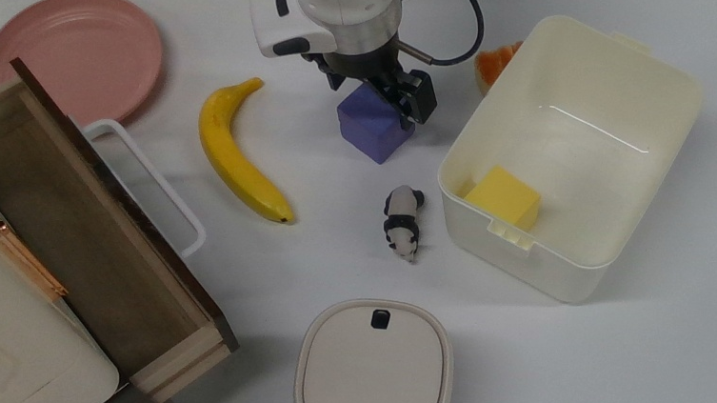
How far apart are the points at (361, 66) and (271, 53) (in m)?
0.084
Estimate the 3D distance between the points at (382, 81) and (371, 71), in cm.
4.0
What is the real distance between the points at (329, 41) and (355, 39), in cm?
2.2
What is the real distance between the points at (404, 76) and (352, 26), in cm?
12.2
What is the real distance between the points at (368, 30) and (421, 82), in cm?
10.9
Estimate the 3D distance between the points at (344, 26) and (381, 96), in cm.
14.8
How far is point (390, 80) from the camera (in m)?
0.819
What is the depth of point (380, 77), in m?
0.824
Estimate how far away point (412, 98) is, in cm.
82.0
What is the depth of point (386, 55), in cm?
78.2
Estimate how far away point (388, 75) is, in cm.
81.5
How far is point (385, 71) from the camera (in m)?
0.802
